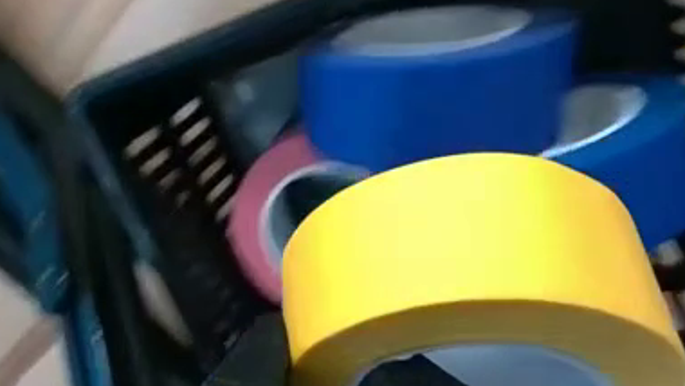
Question: Tell me the distance from the viewpoint to the surface at (597, 0).
(A) 100 mm
(B) 175 mm
(C) 306 mm
Answer: B

Question: Can you tell me whether the surface at (44, 74) or the surface at (350, 109) is closer to the camera?
(A) the surface at (350, 109)
(B) the surface at (44, 74)
Answer: A

Question: Estimate how far from the lens the surface at (105, 289) is.
(A) 88 mm
(B) 176 mm
Answer: B

Question: What distance separates the surface at (204, 161) from the camera?
(A) 690 mm
(B) 359 mm
(C) 187 mm
Answer: C

Question: Please estimate how far the surface at (350, 109) lies from the surface at (159, 132).
(A) 37 mm
(B) 71 mm
(C) 134 mm
Answer: B

Question: How far is the surface at (103, 298) from me, looking through this camera?
(A) 175 mm
(B) 99 mm
Answer: A

